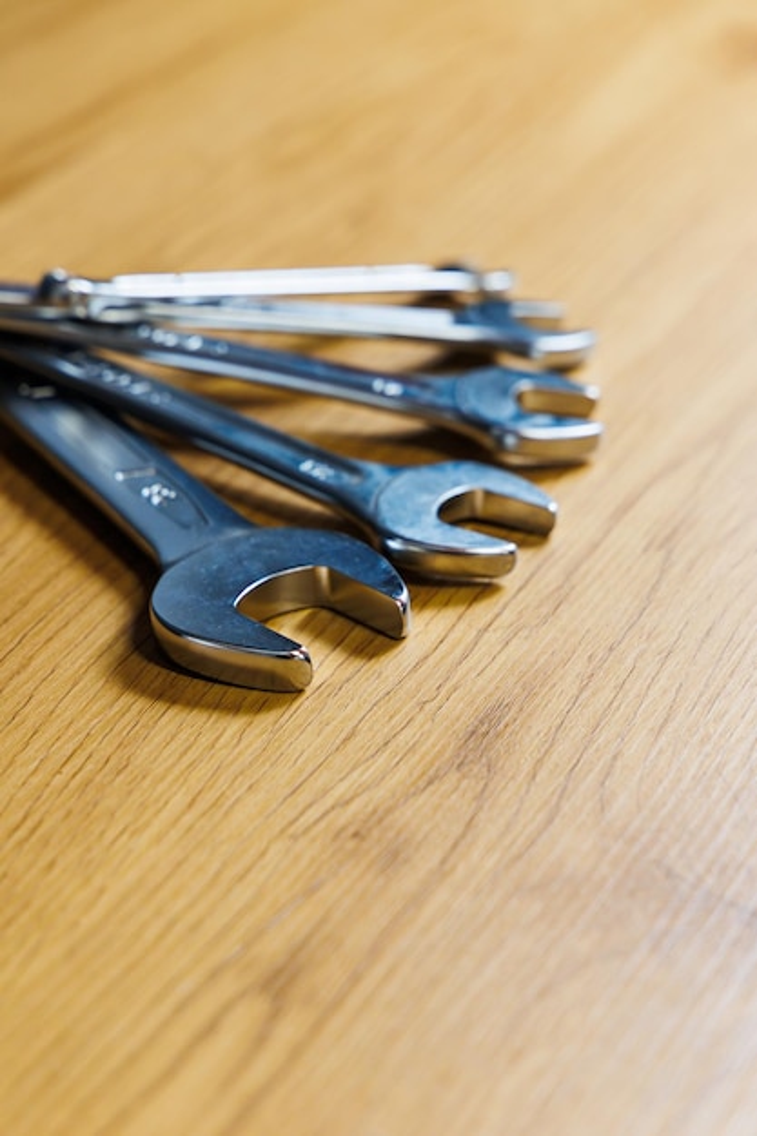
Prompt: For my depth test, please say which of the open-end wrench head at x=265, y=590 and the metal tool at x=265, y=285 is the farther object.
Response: the metal tool

